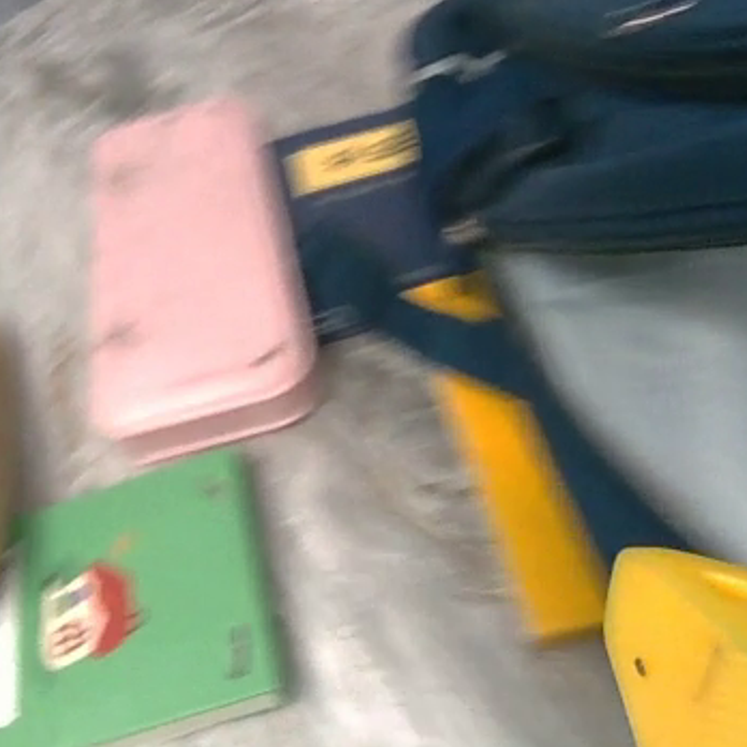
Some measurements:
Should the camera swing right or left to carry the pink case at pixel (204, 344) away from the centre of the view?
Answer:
right
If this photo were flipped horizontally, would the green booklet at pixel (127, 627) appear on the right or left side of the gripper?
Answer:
right
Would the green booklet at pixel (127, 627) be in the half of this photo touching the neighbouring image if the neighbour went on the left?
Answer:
yes
